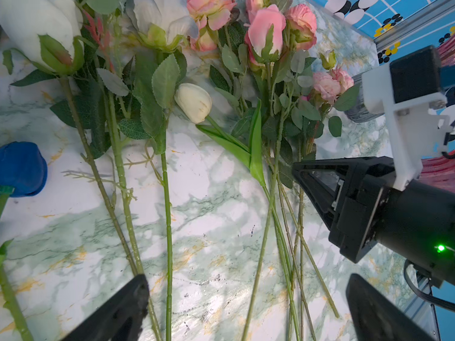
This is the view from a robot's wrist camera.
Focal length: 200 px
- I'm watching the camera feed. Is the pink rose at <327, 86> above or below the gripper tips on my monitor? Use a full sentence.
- In the picture, the pink rose at <327, 86> is above the gripper tips.
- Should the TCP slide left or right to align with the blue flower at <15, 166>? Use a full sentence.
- Relative to the end effector, the blue flower at <15, 166> falls on the left.
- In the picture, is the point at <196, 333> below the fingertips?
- Yep.
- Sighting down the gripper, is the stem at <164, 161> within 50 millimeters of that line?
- Nope.
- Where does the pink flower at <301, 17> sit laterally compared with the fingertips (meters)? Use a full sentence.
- Taken left-right from the claw, the pink flower at <301, 17> is located 0.075 meters right.
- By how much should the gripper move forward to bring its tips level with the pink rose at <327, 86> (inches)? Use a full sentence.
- Counting only the direction the gripper points, the pink rose at <327, 86> is ahead of the jaw tips by 12.4 inches.
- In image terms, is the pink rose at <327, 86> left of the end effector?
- Nope.
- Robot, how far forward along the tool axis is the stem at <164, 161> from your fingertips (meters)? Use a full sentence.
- The fingertips would come level with the stem at <164, 161> after a forward move of 0.148 meters.
